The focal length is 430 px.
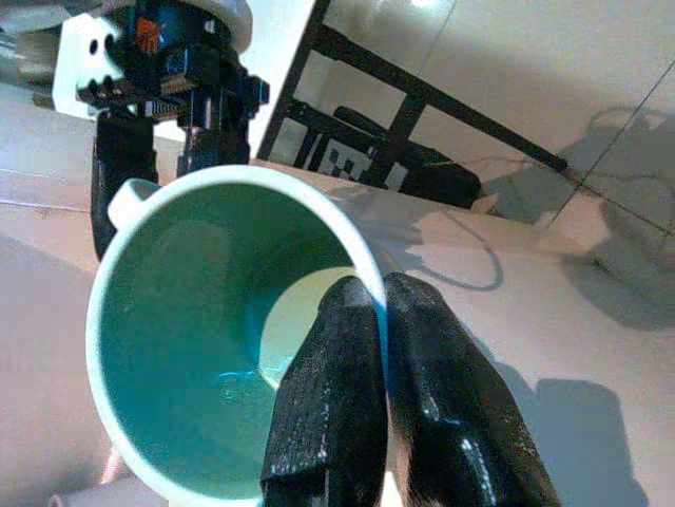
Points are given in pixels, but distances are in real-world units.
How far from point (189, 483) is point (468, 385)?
6.7 centimetres

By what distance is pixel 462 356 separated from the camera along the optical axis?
0.219ft

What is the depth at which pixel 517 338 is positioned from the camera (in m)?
0.36

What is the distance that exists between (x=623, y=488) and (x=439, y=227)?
32.1 centimetres

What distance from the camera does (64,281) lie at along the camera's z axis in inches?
10.65

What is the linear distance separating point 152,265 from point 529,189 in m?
0.95

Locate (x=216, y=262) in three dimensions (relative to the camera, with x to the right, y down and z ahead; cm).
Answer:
(-4.1, 0.3, 13.9)

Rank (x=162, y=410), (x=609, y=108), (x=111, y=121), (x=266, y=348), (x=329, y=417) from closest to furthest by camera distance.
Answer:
(x=329, y=417) → (x=162, y=410) → (x=266, y=348) → (x=111, y=121) → (x=609, y=108)

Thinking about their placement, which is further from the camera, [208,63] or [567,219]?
[567,219]

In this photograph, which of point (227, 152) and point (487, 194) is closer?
point (227, 152)

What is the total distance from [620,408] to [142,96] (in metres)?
0.40

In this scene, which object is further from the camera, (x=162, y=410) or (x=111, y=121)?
(x=111, y=121)

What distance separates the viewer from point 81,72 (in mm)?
180

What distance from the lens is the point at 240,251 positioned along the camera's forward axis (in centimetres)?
14.5

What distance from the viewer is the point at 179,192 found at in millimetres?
99

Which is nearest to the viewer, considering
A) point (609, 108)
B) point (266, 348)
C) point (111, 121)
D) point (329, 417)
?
point (329, 417)

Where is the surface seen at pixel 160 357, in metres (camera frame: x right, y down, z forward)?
(-0.052, 0.030, 0.122)

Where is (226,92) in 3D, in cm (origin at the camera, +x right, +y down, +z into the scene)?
(-5.0, -7.0, 18.3)

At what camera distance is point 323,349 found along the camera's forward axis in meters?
0.07

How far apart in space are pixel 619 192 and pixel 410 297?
3.008 feet

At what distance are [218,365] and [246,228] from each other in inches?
1.88

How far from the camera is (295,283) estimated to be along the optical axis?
0.16 meters

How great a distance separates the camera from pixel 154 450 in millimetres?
98
